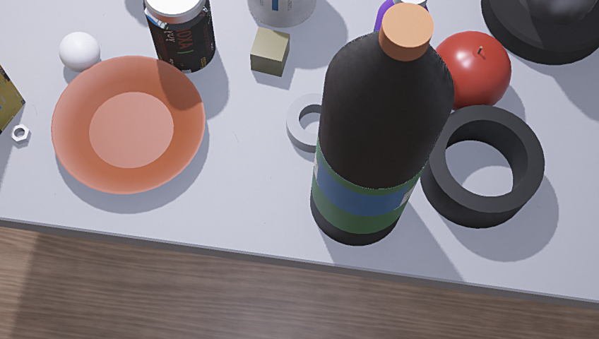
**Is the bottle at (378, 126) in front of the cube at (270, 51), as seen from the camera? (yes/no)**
Yes.

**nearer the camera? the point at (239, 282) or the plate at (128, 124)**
The plate at (128, 124).

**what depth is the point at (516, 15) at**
77.0 centimetres.

